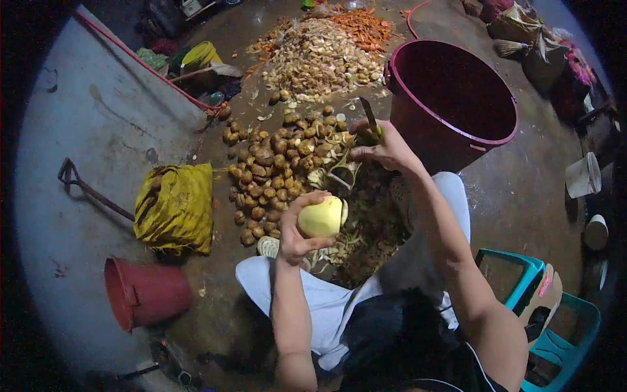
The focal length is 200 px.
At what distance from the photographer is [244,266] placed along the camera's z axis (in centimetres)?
44.4

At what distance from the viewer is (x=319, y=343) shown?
400 millimetres

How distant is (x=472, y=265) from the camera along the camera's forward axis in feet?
0.860

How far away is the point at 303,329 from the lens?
0.358 m

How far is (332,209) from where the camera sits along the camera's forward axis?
317mm

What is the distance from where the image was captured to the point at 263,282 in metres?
0.421

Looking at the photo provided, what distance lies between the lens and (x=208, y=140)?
1.202 m

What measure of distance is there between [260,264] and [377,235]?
1.819ft

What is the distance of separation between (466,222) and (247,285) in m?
0.541

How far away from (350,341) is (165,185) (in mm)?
951

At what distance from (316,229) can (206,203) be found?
84.6 centimetres

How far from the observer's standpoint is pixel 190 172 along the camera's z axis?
0.894 metres

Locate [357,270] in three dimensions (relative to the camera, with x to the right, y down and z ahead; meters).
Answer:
(0.159, 0.338, 0.837)

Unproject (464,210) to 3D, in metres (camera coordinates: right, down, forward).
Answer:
(0.339, 0.037, 0.387)

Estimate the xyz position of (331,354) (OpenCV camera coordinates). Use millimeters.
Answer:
(25, 413, 395)

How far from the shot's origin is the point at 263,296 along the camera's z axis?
1.355ft

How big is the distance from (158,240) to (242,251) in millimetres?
473
